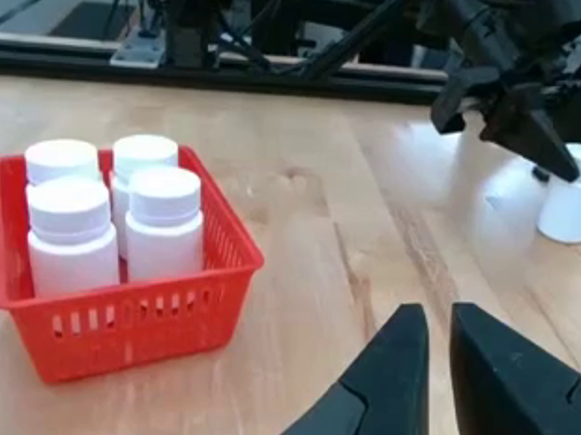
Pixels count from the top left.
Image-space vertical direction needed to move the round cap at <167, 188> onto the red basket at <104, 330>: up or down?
Down
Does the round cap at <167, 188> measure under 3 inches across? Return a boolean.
True
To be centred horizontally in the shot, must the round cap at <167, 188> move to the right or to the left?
Right
